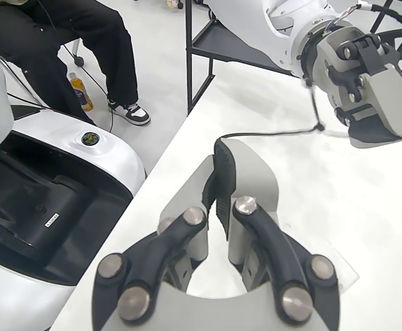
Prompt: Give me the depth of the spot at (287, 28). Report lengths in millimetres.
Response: 248

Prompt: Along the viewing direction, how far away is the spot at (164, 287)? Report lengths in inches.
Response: 2.5

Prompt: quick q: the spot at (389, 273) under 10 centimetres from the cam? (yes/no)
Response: No.

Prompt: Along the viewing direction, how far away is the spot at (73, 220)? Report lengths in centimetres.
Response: 68.3

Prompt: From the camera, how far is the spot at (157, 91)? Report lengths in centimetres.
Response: 135.0

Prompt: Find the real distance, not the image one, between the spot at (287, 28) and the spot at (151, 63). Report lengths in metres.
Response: 1.454

